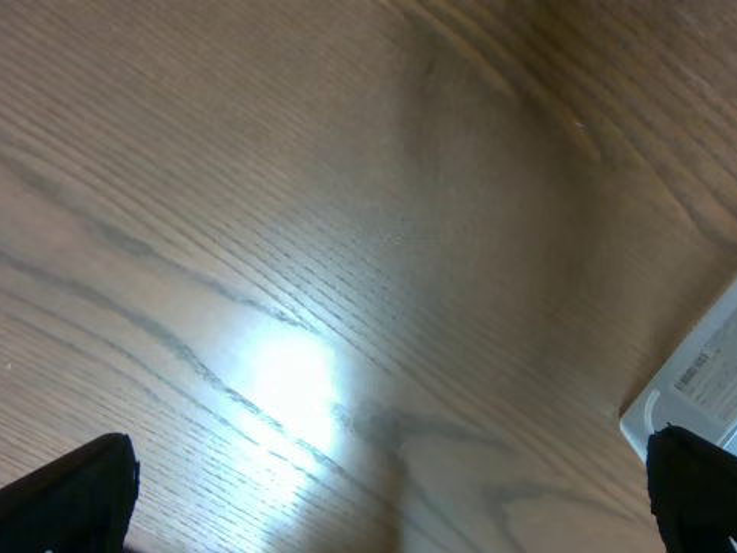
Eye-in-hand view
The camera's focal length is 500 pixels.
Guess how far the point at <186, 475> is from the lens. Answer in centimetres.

Roughly 33.8 cm.

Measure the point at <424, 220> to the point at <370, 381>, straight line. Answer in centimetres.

About 10.8 cm apart.

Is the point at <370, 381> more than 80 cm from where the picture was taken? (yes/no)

No.

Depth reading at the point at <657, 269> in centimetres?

29.8 cm, roughly.

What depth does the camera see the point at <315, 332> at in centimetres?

Around 31.5 cm.

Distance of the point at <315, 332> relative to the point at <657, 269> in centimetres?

Looks like 21.8 cm.

